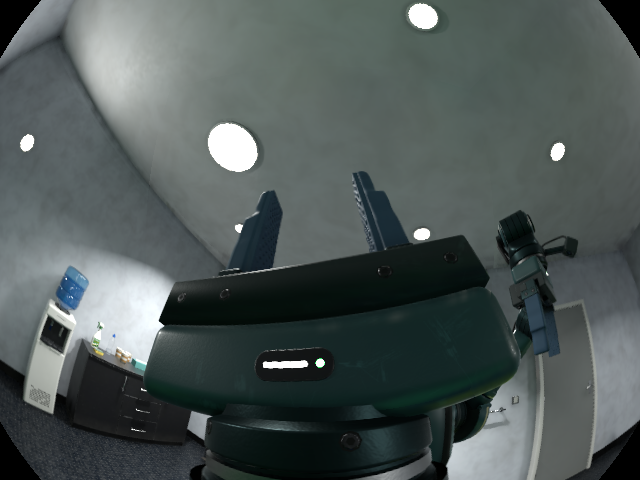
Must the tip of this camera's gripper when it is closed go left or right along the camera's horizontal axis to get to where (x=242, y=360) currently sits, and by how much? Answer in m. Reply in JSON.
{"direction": "left", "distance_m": 0.016}

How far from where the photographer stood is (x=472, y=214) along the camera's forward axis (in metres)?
1.605

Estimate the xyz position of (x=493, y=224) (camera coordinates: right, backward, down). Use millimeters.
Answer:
(1612, -1618, -144)

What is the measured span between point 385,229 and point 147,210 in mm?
2861

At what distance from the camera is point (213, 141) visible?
1.505 m

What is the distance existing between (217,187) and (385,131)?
1.570m

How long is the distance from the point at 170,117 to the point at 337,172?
1.492 metres

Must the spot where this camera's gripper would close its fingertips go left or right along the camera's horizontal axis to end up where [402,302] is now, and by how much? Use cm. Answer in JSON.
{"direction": "right", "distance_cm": 2.4}

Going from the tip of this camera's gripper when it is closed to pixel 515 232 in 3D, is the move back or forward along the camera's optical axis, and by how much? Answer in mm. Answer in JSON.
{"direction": "forward", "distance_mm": 118}

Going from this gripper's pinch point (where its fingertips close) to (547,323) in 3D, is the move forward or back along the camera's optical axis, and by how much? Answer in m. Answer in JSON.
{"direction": "forward", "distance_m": 0.053}

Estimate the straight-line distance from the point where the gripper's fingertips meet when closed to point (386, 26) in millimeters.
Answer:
1293

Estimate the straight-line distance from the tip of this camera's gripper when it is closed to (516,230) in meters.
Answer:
0.349

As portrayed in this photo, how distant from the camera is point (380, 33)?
2.574 ft

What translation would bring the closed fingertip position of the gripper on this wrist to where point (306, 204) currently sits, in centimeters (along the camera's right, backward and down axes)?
(-11.5, -177.5, -27.9)

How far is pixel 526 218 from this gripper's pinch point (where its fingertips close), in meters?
0.362

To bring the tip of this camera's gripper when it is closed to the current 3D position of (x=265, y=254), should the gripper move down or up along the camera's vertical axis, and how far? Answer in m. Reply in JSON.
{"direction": "down", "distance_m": 0.039}

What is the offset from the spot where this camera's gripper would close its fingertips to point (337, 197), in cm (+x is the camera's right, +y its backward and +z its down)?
(14.7, -164.7, -31.7)

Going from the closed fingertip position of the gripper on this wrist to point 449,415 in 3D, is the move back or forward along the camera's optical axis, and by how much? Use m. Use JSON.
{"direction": "forward", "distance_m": 0.109}

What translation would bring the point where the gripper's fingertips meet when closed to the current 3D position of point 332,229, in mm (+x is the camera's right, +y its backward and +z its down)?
(123, -1972, -69)

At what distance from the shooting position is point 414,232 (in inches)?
75.09
